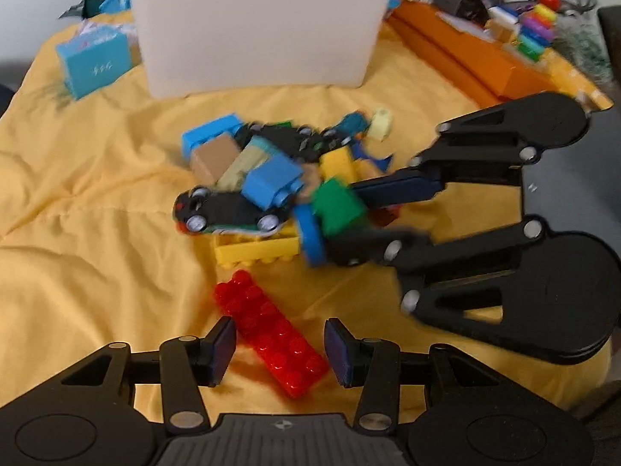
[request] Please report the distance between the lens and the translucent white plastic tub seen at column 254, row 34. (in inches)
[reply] about 9.9 inches
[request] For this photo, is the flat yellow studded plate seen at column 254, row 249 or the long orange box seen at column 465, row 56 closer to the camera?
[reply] the flat yellow studded plate
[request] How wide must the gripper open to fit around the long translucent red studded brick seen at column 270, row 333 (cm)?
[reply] about 2.3 centimetres
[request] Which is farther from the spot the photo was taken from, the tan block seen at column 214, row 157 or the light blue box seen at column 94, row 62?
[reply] the light blue box
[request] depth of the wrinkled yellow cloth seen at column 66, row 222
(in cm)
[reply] about 19.9 centimetres
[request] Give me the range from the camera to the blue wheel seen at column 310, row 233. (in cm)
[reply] about 17.6 centimetres
